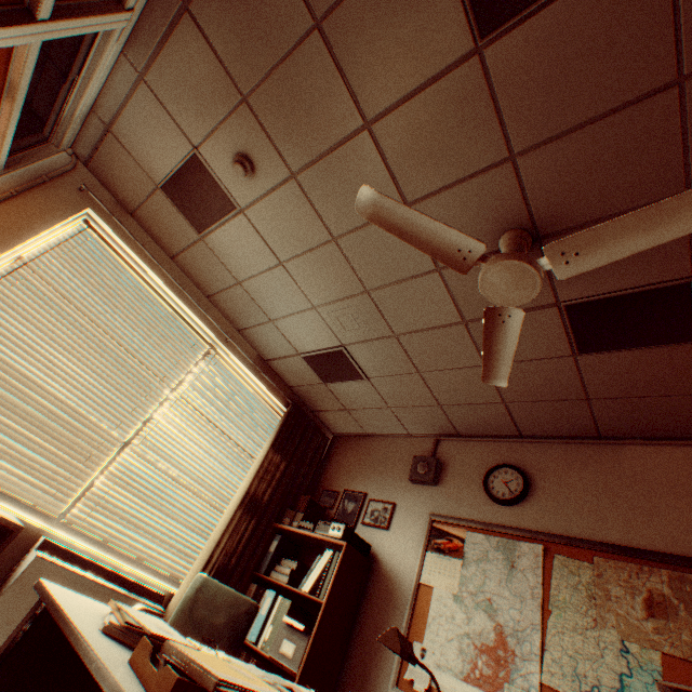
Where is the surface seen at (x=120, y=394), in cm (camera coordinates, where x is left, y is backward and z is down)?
(221, -340, 47)

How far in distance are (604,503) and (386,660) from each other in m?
2.24

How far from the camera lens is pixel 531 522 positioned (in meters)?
3.05

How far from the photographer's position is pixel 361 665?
9.73 ft

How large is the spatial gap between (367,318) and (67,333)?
273 cm

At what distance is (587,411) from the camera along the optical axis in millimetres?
3059

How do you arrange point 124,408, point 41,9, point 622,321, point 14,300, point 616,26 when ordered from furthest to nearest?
point 124,408 → point 14,300 → point 622,321 → point 41,9 → point 616,26

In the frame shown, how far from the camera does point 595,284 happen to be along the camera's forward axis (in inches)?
89.3

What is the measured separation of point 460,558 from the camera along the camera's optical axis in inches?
123

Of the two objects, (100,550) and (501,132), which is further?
(100,550)

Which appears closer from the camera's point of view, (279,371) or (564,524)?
(564,524)

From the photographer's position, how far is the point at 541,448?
348cm

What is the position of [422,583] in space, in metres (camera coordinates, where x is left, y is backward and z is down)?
(-0.70, -3.17, 2.17)

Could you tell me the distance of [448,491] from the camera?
368 centimetres

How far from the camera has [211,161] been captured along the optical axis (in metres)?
2.72

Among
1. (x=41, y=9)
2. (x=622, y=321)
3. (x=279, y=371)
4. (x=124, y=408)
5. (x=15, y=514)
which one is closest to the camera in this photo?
(x=41, y=9)

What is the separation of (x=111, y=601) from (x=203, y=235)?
289 cm

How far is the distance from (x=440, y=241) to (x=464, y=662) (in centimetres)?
308

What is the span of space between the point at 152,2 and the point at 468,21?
188 centimetres

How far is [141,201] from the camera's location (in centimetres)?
335

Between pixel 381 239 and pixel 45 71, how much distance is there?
2957 millimetres

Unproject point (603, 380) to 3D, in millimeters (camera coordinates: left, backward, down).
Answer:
(-2058, -2762, 272)

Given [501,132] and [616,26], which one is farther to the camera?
[501,132]
